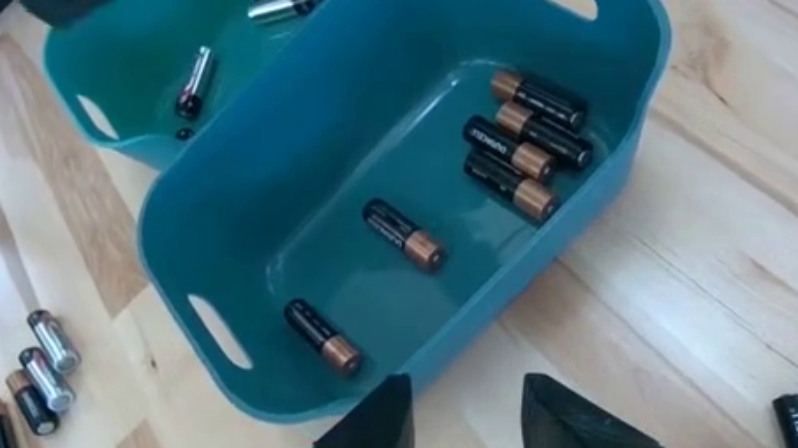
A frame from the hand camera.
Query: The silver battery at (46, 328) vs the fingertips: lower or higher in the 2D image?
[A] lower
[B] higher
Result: [B]
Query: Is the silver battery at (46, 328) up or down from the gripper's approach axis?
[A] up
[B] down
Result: [B]
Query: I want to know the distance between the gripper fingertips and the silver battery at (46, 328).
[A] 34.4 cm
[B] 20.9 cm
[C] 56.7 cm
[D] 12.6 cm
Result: [A]
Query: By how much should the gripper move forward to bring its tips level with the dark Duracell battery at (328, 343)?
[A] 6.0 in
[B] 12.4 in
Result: [A]
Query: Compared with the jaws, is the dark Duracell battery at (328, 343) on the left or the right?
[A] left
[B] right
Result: [A]
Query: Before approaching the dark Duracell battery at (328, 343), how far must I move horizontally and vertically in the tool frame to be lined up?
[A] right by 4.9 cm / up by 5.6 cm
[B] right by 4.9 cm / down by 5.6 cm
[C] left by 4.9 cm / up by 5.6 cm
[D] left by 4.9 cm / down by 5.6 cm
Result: [D]
